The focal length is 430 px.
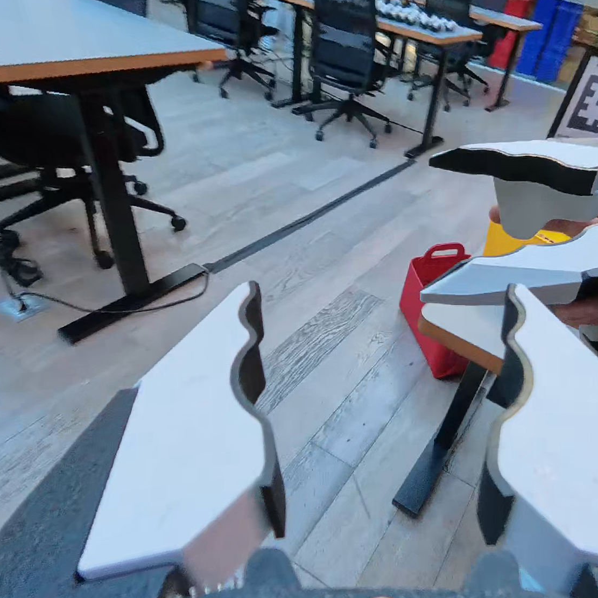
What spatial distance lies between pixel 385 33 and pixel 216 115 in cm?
134.2

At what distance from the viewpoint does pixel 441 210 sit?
2.555 metres

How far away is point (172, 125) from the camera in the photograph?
3231mm

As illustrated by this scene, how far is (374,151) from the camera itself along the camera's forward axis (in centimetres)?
318.9

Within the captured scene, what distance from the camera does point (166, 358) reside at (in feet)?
0.347

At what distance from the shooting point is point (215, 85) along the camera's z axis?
4008mm

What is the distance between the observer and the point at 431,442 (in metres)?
1.267

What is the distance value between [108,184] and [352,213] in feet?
4.295

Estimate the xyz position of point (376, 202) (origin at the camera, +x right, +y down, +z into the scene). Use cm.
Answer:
(50.0, -57.1, 257.4)

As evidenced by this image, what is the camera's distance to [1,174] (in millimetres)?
2479

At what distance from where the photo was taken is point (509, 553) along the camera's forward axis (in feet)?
0.205

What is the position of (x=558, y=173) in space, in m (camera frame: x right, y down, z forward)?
(0.144, -0.069, 0.218)

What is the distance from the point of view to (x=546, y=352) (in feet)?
0.296

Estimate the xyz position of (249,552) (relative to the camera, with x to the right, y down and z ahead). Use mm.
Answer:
(-7, 40, 70)
